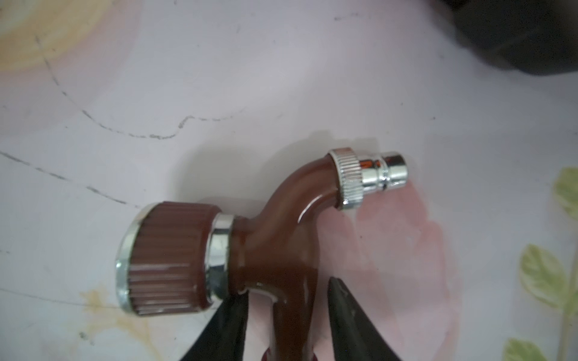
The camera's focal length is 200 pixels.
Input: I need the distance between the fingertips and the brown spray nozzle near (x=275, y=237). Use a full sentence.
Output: The brown spray nozzle near (x=275, y=237) lies roughly 3.5 centimeters from the fingertips.
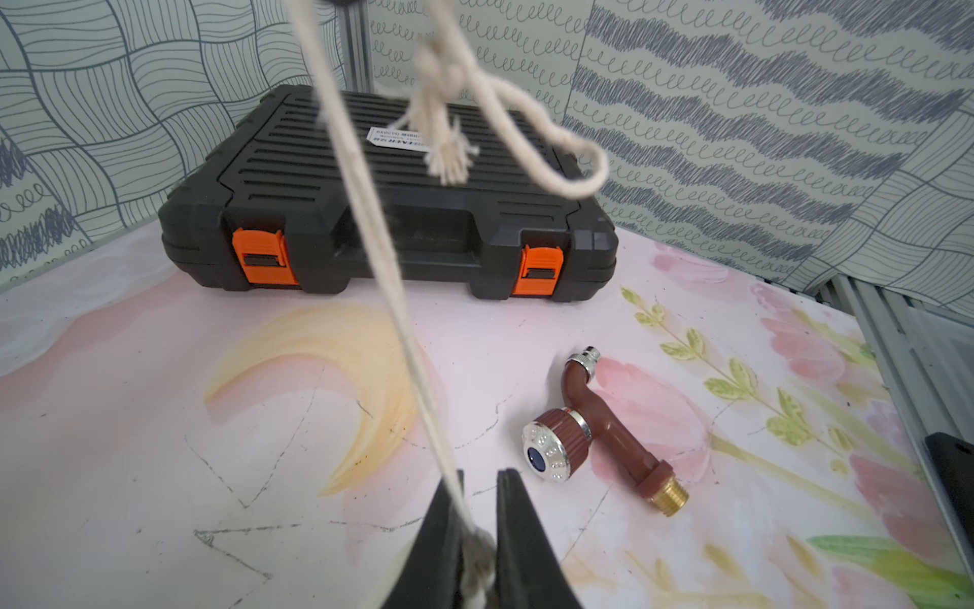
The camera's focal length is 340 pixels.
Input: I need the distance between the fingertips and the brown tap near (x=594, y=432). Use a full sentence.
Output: The brown tap near (x=594, y=432) lies roughly 16.8 centimeters from the fingertips.
